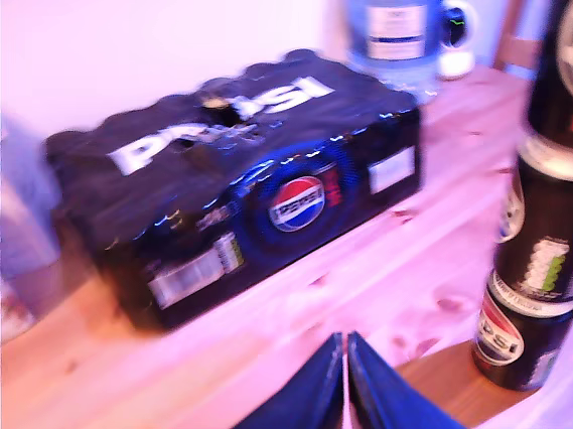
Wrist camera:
Query: Is the black shrink-wrapped Pepsi pack at x=197, y=191 closer to the image's right edge than to its left edge? Answer in JSON.
Result: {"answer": "no"}
Query: Turn this picture upside down. Is the can at x=565, y=201 then on the right or left of the black shrink-wrapped Pepsi pack at x=197, y=191? Answer in JSON.
Result: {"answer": "left"}
Query: Suppose a life-size photo of the black shrink-wrapped Pepsi pack at x=197, y=191 is scaled to the real-world size of the can at x=565, y=201. Does it get reduced? Answer in JSON.
Result: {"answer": "yes"}
Query: Compared with the black shrink-wrapped Pepsi pack at x=197, y=191, is the can at x=565, y=201 the object that calls for a narrower grip from the robot hand? Answer in JSON.
Result: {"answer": "yes"}
Query: To move the can at x=565, y=201 toward the frame edge it is already nearest, should the wrist yaw left or right? Answer in JSON.
Result: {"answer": "left"}
